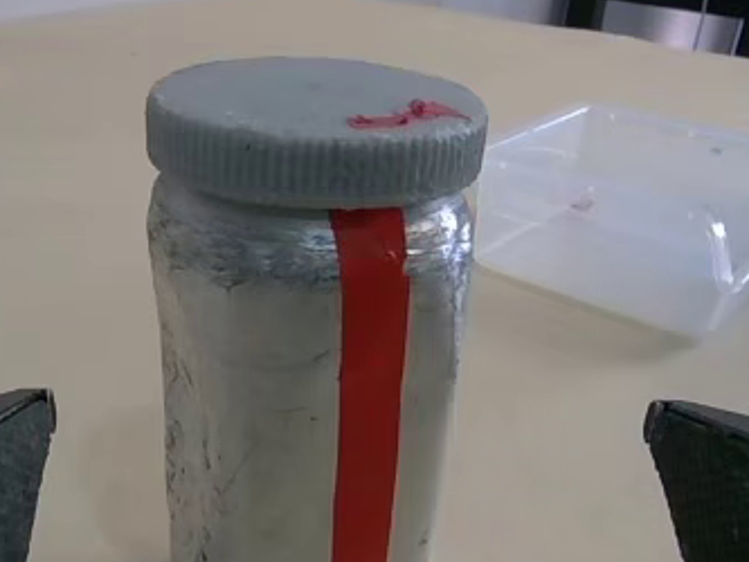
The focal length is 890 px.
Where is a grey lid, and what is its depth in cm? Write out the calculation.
Position in the image: (264, 131)
Edge pixels: (149, 133), (486, 133)
Apparent size = 486 − 149 = 337 px
True size ≈ 4.5 cm
Distance from the camera = focal length × true size / apparent size = 890 × 4.5 / 337 = 11.9 cm
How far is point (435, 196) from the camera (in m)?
0.117
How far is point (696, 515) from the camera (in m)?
0.090
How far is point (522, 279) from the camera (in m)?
0.341
